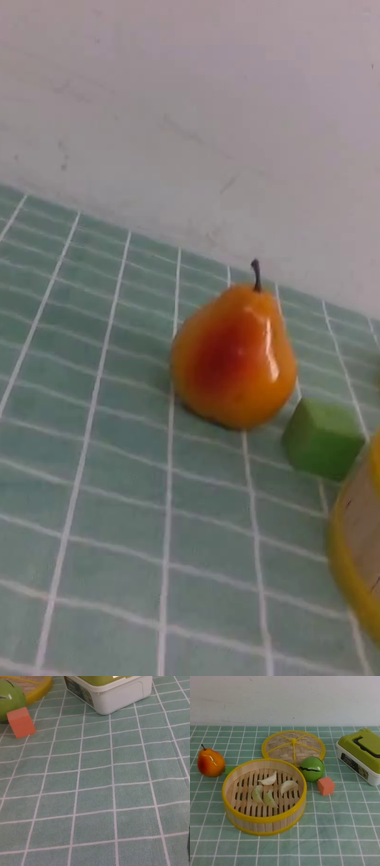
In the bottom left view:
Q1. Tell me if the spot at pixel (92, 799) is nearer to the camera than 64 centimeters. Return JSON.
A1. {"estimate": true}

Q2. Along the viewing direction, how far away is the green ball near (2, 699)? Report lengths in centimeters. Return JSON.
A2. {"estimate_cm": 44.2}

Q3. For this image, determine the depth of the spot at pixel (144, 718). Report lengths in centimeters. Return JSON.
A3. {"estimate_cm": 41.5}

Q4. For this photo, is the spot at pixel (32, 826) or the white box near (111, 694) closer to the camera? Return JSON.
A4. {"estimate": "spot at pixel (32, 826)"}

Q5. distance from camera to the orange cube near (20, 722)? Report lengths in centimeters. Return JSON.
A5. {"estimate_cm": 42.2}

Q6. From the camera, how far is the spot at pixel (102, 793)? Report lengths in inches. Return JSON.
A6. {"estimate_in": 11.9}

